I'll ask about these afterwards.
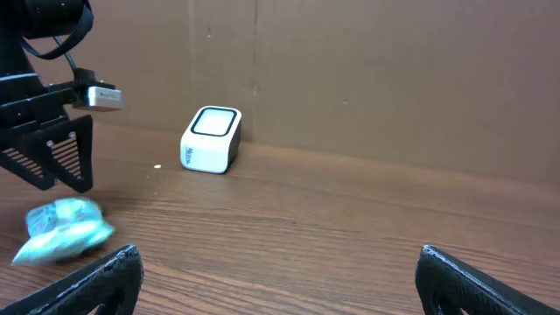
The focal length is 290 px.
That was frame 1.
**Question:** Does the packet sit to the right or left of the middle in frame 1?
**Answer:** Left.

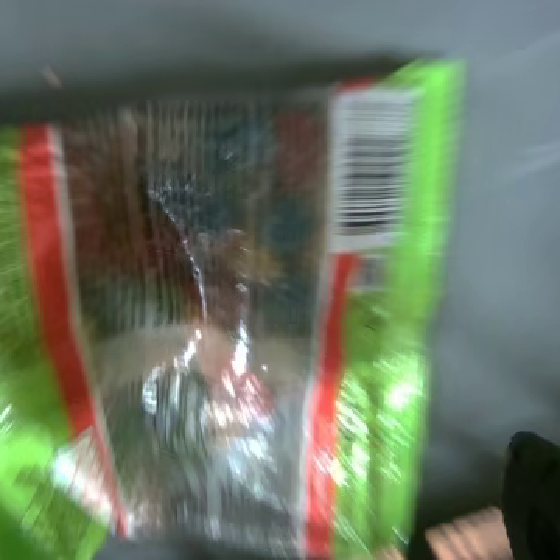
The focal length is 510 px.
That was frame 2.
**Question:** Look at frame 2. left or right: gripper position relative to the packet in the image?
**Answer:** Right.

